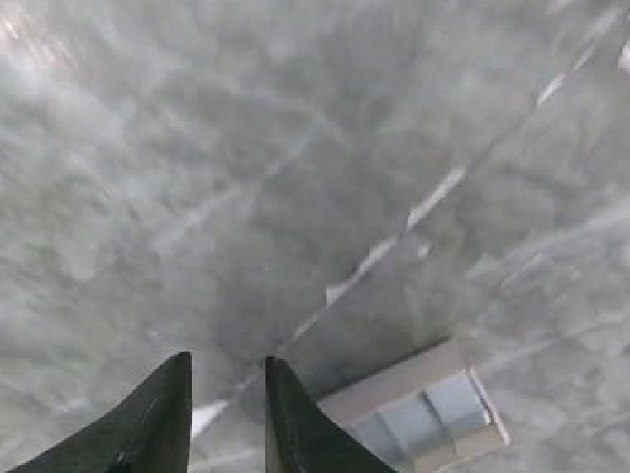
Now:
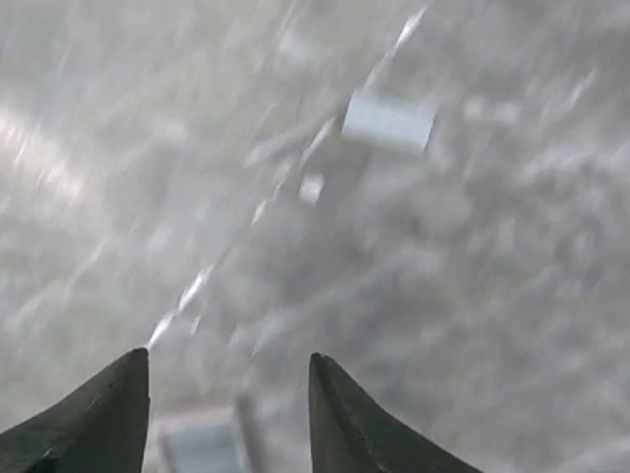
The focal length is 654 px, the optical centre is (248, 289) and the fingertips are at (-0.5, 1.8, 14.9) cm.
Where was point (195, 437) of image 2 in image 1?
[399, 396]
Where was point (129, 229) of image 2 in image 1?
[353, 110]
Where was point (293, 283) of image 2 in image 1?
[573, 196]
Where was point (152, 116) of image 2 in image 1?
out of view
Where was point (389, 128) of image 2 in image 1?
out of view
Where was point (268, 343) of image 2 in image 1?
[521, 276]
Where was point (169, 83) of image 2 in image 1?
out of view
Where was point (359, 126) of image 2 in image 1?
out of view
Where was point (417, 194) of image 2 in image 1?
out of view
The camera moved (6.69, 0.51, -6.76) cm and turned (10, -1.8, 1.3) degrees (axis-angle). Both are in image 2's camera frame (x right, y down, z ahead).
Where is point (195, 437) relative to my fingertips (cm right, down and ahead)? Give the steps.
Match in image 1: (399, 396)
Lens distortion: small
With the camera's turn undone = (399, 396) rotated by (-10, 1.8, -1.3) degrees = (432, 515)
Parallax in x = 432 - 195 = 237 px
Pixels from centre = 432 - 248 = 184 px
Depth = (focal length · move right - pixels from centre · move ahead) / parallax = (654 · 6.69 - 184 · (-6.76)) / 237 = (4375.26 - (-1243.84)) / 237 = 5619.1 / 237 = 23.7 cm
Right of the camera = (x - centre x) · depth / focal length = (195 - 248) · 23.7 / 654 = -1.9 cm
Down from the camera = (y - centre y) · depth / focal length = (437 - 289) · 23.7 / 654 = 5.4 cm
Offset = (right, down, depth) - fingertips = (-1.9, 5.4, 23.7) - (-0.5, 1.8, 14.9) = (-1.4, 3.6, 8.8) cm
Would the fingertips close on that exact spot? no
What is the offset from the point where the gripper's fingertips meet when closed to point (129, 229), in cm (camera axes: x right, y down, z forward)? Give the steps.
Match in image 1: (353, 110)
Lens distortion: small
With the camera's turn undone = (353, 110) rotated by (-10, 1.8, -1.3) degrees = (368, 225)
Parallax in x = 368 - 129 = 239 px
Pixels from centre = 368 - 248 = 120 px
Depth = (focal length · move right - pixels from centre · move ahead) / parallax = (654 · 6.69 - 120 · (-6.76)) / 239 = (4375.26 - (-811.2)) / 239 = 5186.46 / 239 = 21.7 cm
Right of the camera = (x - centre x) · depth / focal length = (129 - 248) · 21.7 / 654 = -3.9 cm
Down from the camera = (y - centre y) · depth / focal length = (229 - 289) · 21.7 / 654 = -2.0 cm
Offset = (right, down, depth) - fingertips = (-3.9, -2.0, 21.7) - (-0.5, 1.8, 14.9) = (-3.4, -3.8, 6.8) cm
Would the fingertips close on that exact spot? no
